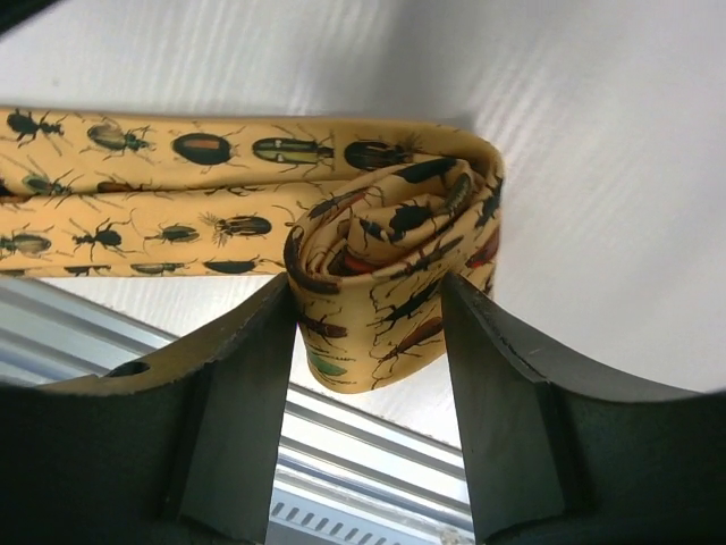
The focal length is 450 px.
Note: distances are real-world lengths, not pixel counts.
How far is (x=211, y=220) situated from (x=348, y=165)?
0.208ft

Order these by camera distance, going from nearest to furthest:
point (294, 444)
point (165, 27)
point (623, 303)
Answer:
point (165, 27), point (623, 303), point (294, 444)

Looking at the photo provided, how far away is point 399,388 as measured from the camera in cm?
23.7

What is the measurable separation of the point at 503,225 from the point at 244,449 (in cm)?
14.5

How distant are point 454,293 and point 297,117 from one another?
98mm

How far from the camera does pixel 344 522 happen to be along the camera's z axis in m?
0.28

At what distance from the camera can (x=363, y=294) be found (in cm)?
12.9

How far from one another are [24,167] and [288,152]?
0.372ft

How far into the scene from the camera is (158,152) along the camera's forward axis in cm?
18.0

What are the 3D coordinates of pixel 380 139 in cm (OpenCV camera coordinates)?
(0.3, -5.6, 17.4)

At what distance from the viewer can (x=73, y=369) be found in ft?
0.75

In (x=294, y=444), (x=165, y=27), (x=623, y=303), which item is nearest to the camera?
(x=165, y=27)

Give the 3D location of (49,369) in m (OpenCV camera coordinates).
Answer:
(-0.168, 0.045, 0.227)

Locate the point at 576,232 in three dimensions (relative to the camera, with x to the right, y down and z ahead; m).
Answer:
(0.090, -0.022, 0.195)

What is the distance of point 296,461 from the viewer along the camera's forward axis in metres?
0.26

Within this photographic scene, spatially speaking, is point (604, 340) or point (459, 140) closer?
point (459, 140)

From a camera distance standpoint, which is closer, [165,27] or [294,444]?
[165,27]

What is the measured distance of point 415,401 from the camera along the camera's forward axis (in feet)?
0.79

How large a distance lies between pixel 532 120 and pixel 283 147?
0.10 meters

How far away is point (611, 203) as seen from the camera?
18.9 cm

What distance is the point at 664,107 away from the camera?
171mm

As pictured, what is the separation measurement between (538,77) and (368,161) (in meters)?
0.07
